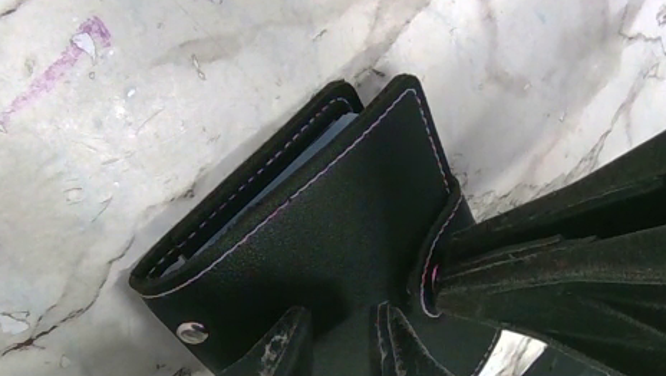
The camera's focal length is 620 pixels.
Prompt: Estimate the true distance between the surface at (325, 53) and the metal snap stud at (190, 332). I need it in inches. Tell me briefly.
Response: Looks like 2.8 inches.

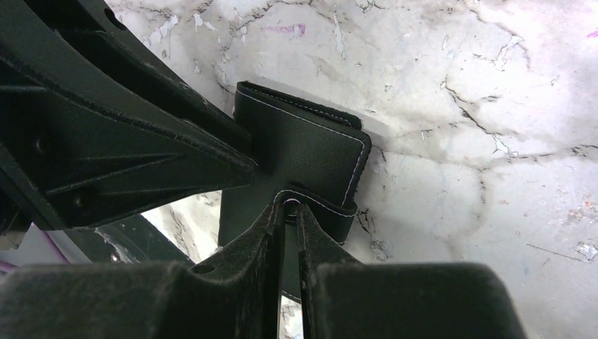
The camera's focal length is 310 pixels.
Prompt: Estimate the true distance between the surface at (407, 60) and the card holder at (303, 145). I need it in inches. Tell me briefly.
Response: Looks like 2.3 inches.

